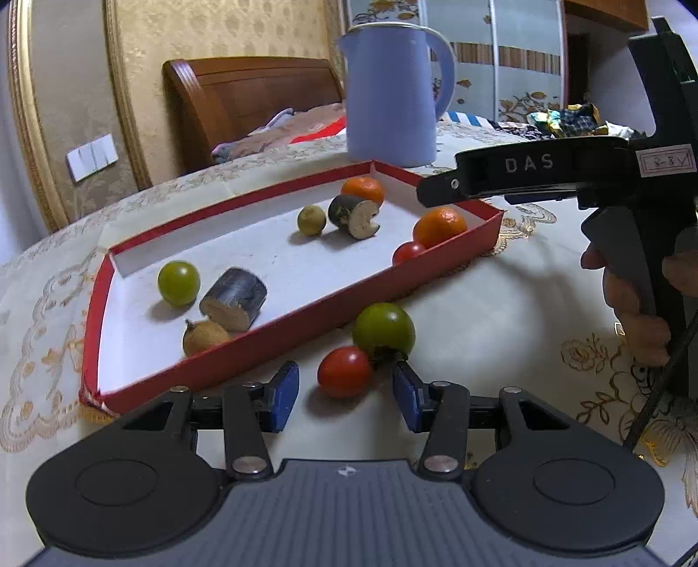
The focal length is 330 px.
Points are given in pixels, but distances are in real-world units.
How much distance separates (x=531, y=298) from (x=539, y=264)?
0.166 ft

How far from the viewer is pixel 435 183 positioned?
17.8cm

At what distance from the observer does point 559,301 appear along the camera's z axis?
0.670ft

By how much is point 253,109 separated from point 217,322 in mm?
1479

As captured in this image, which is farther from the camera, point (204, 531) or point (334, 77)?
point (334, 77)

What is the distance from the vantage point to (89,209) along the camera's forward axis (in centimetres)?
71.3

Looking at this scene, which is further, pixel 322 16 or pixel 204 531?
pixel 322 16

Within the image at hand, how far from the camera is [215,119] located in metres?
1.085

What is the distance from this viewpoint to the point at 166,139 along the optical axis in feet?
3.281

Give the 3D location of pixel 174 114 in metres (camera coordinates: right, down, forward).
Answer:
(-0.665, -0.683, 1.007)

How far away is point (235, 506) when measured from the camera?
0.153 ft

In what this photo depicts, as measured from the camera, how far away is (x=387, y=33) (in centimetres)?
35.9

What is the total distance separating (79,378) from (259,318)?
14.9cm

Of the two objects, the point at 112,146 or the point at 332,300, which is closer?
the point at 332,300

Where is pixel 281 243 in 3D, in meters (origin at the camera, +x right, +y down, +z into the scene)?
(-0.060, -0.043, 0.295)

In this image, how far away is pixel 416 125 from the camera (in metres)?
0.445

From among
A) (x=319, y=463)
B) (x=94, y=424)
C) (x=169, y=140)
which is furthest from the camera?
(x=169, y=140)

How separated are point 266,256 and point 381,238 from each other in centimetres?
10.3

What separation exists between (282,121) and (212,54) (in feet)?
1.647

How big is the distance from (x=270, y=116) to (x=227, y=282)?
156.9 centimetres

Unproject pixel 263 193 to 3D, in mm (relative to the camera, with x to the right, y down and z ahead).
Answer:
(-87, -102, 328)

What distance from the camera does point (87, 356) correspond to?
150mm

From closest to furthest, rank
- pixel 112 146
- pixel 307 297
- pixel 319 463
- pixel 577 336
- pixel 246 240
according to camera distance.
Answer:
1. pixel 319 463
2. pixel 577 336
3. pixel 307 297
4. pixel 246 240
5. pixel 112 146
